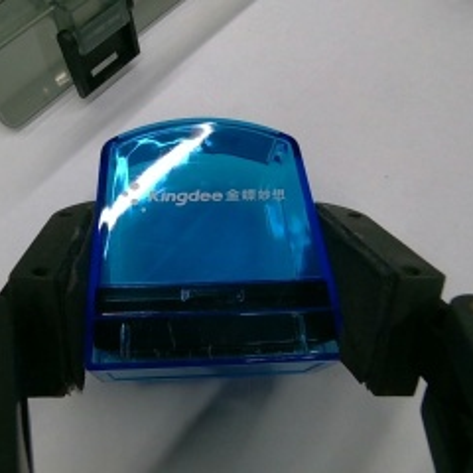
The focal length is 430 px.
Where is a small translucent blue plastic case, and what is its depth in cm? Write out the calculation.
Pixel: (213, 300)
Edge pixels: (93, 252), (321, 242)
Apparent size = sqrt((321 - 93)^2 + (252 - 242)^2) = 228 px
Real size: about 4.8 cm
Distance from the camera = focal length * real size / apparent size = 430 * 4.8 / 228 = 9.1 cm
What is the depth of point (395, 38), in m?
0.158
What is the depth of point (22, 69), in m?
0.126
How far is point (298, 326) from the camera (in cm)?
8.2
